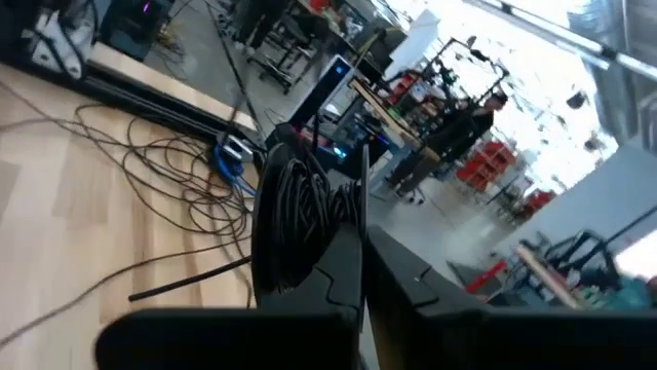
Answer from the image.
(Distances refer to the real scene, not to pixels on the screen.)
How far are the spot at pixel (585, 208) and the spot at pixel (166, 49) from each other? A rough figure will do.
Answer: My estimate is 5.4 m.
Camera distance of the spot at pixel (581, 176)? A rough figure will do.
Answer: Depth: 4.7 m.
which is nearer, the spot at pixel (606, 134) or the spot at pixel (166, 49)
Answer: The closer one is the spot at pixel (166, 49).
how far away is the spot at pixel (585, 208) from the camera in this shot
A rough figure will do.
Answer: 4.5 m from the camera.
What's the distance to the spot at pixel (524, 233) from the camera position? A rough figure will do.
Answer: Maybe 4.9 m.
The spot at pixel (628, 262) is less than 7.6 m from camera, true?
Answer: Yes
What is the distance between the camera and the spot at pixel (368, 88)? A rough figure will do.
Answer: I'd estimate 3.7 m.
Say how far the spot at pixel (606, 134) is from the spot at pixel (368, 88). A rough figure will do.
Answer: Best guess: 3.4 m.
